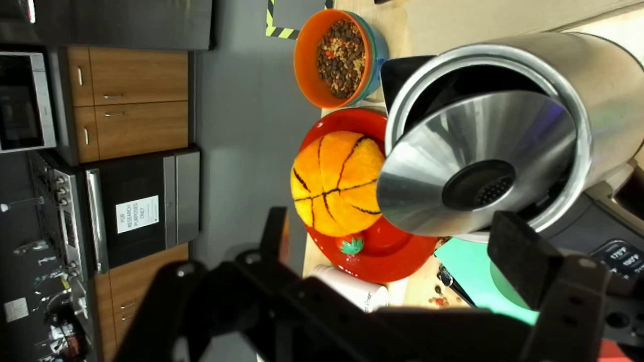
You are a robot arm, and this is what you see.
Which object has the greater depth, the round lid located at (x=443, y=151) or the orange bowl located at (x=307, y=66)?
[A] the round lid
[B] the orange bowl
B
Depth reading at the spot at pixel (x=465, y=214)?
[A] 4.3 in
[B] 13.9 in
[C] 2.4 in
[D] 7.8 in
D
closest to cam between the spot at pixel (x=434, y=324) and the spot at pixel (x=152, y=195)?
[A] the spot at pixel (x=434, y=324)
[B] the spot at pixel (x=152, y=195)
A
Which is at a greater distance from the camera, the spot at pixel (x=443, y=255) or the spot at pixel (x=503, y=52)?
[A] the spot at pixel (x=443, y=255)
[B] the spot at pixel (x=503, y=52)
A
Quick one: depth of the spot at pixel (x=490, y=205)?
[A] 7.6 in
[B] 11.6 in
A
Say whether the spot at pixel (x=68, y=183) is located less than 30 in from the camera that shot this.
[A] Yes
[B] No
B
